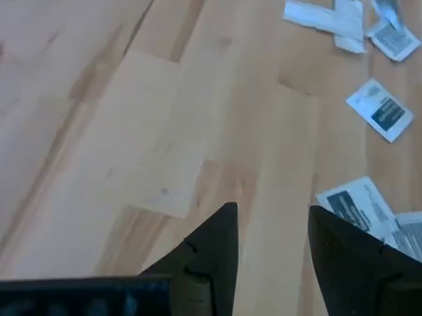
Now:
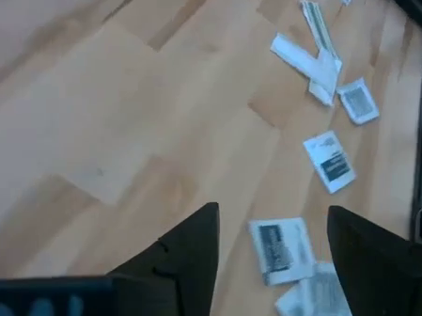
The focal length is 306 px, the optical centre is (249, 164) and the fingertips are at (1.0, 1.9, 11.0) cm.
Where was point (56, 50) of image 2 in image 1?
[95, 95]
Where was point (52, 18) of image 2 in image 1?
[81, 71]
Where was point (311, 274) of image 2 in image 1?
[394, 229]
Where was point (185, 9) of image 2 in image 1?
[192, 10]
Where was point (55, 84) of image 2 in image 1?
[104, 125]
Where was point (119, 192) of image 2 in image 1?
[186, 203]
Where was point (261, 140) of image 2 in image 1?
[302, 112]
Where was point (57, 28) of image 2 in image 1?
[89, 76]
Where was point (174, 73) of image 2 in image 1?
[200, 78]
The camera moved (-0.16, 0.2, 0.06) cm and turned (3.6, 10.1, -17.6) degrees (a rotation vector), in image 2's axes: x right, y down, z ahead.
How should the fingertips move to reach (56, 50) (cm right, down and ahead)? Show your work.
Same point in image 1: (95, 95)
Lens distortion: small
With the camera's turn undone = (95, 95) rotated by (-3.6, -10.1, 17.6) degrees = (54, 53)
Shift in y = 53 - 50 = 3 px, too small to triangulate
Estimated depth ≈ 21.2 cm
Right of the camera ≈ -13.6 cm
Down from the camera ≈ -8.0 cm
Offset = (right, down, depth) - fingertips = (-13.6, -8.0, 21.2) - (1.0, 1.9, 11.0) = (-14.6, -9.9, 10.2) cm
Would the fingertips close on that exact spot? no
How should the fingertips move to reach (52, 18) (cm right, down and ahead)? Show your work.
Same point in image 1: (81, 71)
Lens distortion: small
With the camera's turn undone = (81, 71) rotated by (-3.6, -10.1, 17.6) degrees = (47, 23)
Shift in x = 47 - 52 = -5 px, too small to triangulate
Estimated depth ≈ 21.8 cm
Right of the camera ≈ -14.3 cm
Down from the camera ≈ -10.6 cm
Offset = (right, down, depth) - fingertips = (-14.3, -10.6, 21.8) - (1.0, 1.9, 11.0) = (-15.3, -12.5, 10.8) cm
Would the fingertips close on that exact spot? no
